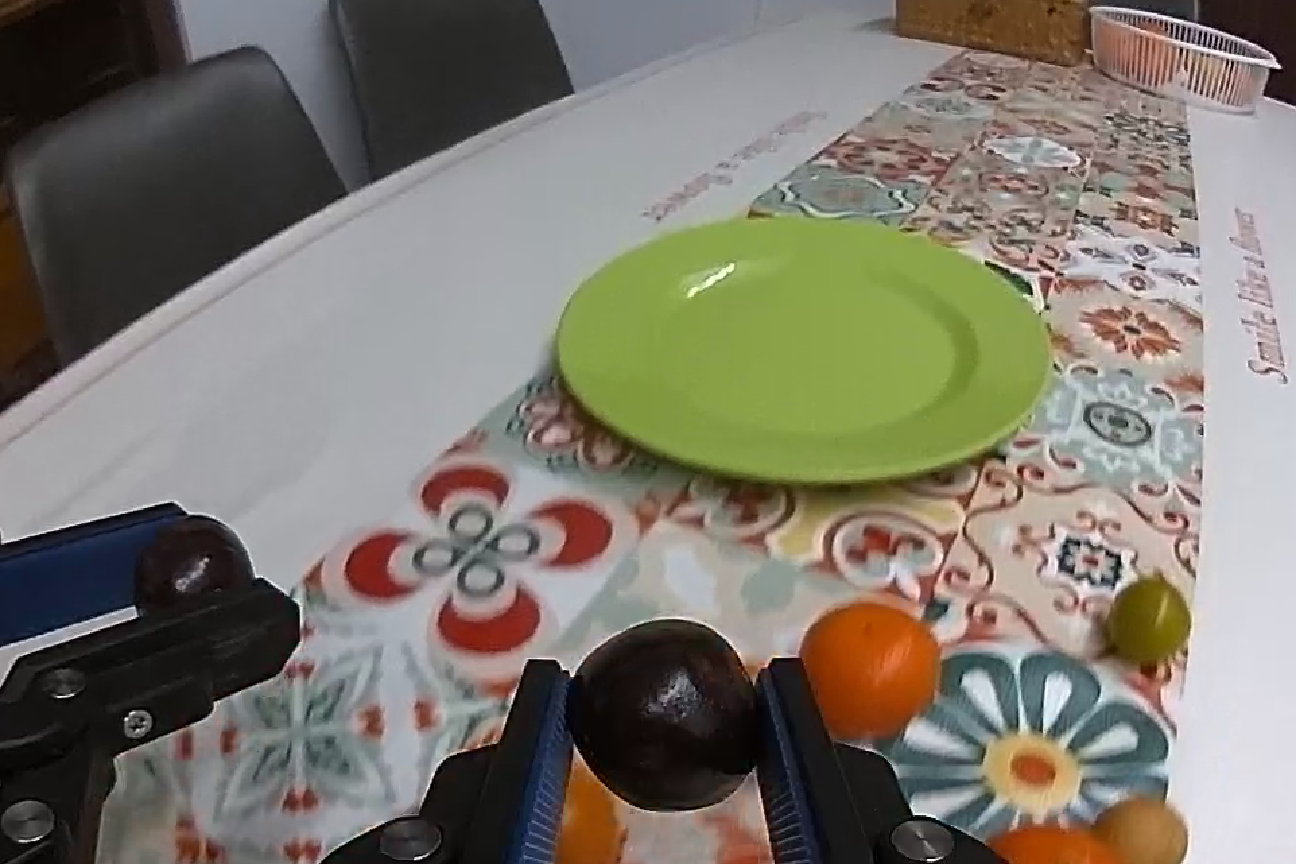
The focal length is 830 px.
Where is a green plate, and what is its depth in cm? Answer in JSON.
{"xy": [759, 349], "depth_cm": 37.2}
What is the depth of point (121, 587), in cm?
13.6
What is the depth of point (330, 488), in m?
0.323
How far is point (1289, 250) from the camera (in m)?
0.464
